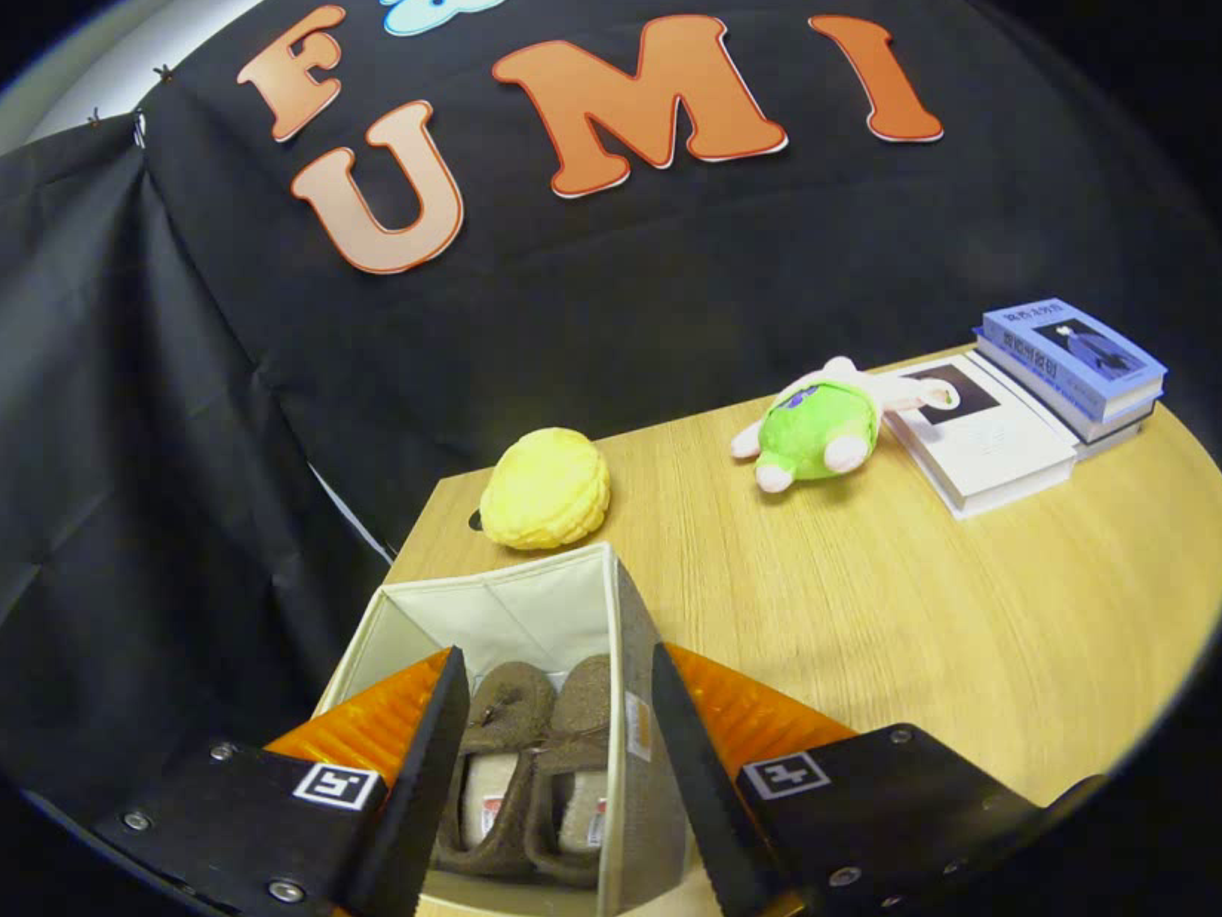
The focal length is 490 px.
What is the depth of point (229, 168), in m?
0.595
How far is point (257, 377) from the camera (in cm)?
78.3
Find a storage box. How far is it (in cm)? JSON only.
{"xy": [550, 612], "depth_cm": 30.5}
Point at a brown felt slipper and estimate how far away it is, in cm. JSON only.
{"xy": [518, 693], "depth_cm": 31.3}
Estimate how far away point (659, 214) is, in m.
0.583
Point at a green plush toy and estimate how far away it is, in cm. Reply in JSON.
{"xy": [808, 441], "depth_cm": 40.0}
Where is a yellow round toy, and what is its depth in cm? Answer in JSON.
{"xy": [545, 496], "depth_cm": 49.5}
